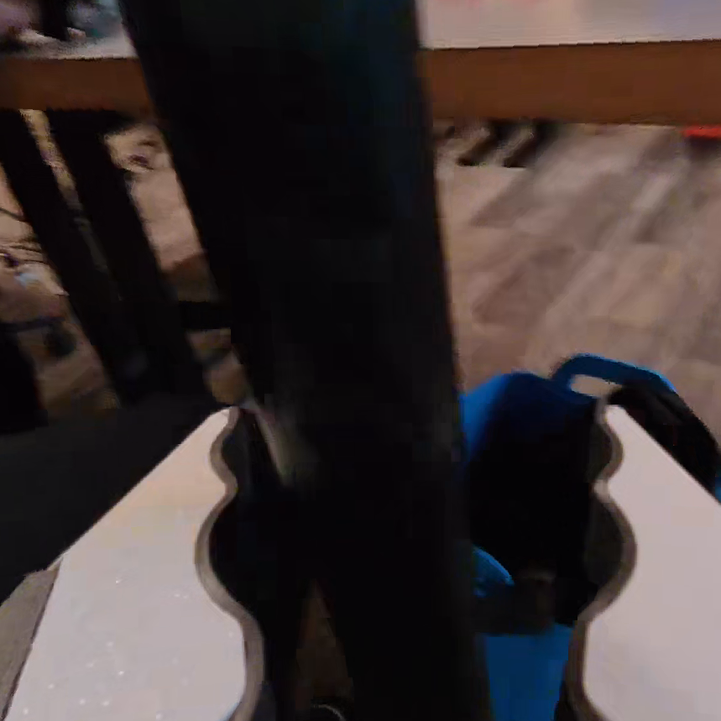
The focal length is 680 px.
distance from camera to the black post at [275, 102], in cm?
Roughly 7.8 cm.
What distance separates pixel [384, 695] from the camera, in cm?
Roughly 13.7 cm.
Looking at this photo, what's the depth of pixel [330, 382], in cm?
Roughly 9.6 cm.
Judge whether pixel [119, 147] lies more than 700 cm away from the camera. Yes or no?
No.
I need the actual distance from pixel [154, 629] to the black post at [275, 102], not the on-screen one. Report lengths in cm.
Roughly 6.0 cm.
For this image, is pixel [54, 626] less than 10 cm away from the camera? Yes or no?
Yes.
